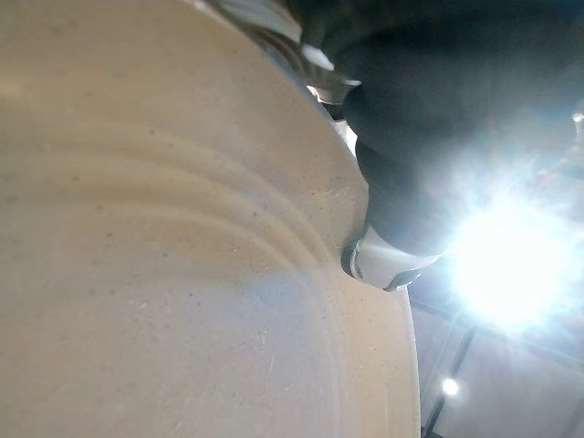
What is the depth value of the spot at pixel (215, 135)? 8.3 cm.
At what distance from the camera does the spot at pixel (449, 122) appear? Somewhere near 6.3 cm.
From the viewpoint of this shot, is the spot at pixel (13, 203) under 14 cm away? Reply YES or NO. YES
Report the depth value at the spot at pixel (67, 115). The camera is 6.7 cm from the spot at pixel (67, 115).
For this image, determine the depth of the spot at pixel (66, 321). 7.0 cm.
